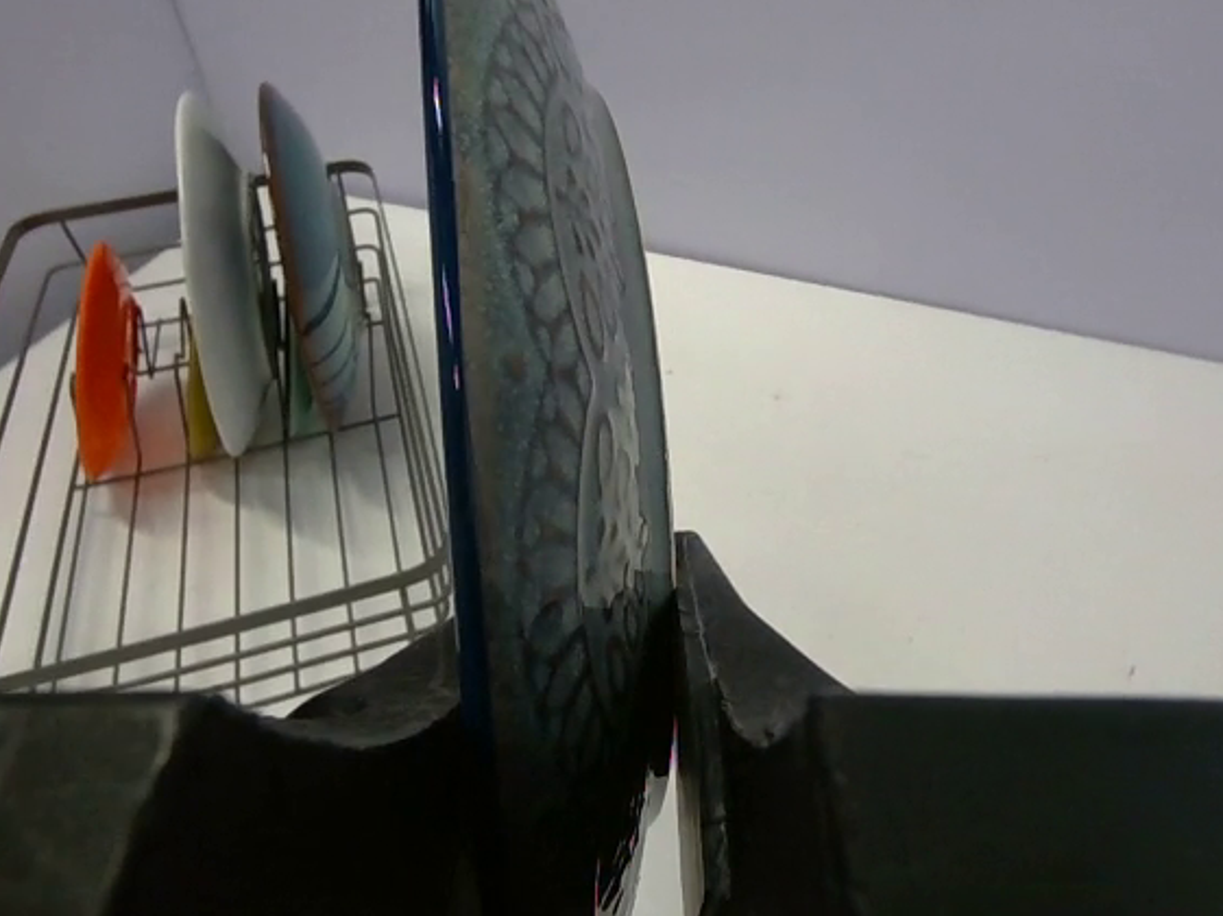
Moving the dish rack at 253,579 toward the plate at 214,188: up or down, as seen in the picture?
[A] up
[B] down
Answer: A
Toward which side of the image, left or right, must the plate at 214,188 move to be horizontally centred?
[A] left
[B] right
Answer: B
